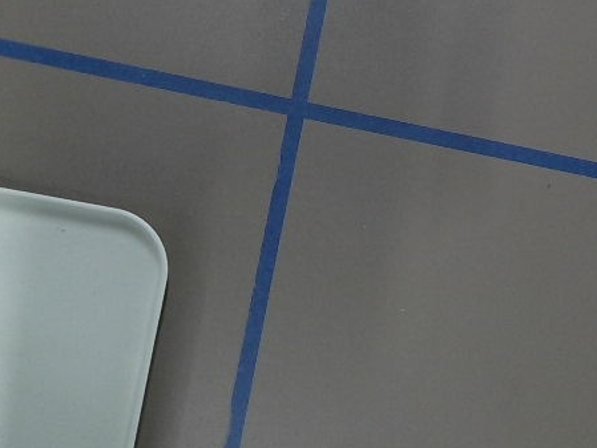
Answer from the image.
Judging from the image, how far is point <436, 153> from point <247, 326> (mm)? Number only.

156

Along the viewing direction, how far away is point <48, 343> (mm)? Number only.

358

From the camera, how far is point <124, 426> (mm)? Number only.

359

Is point <1, 363> more distant from the camera than 680 millimetres?

No

Point <436, 153> is how far from the camera (mm)? Number only.

377

Distance of point <247, 326> from the lens (mm)? Number only.

367

Is point <266, 161> less than 180 millimetres from the camera?

No

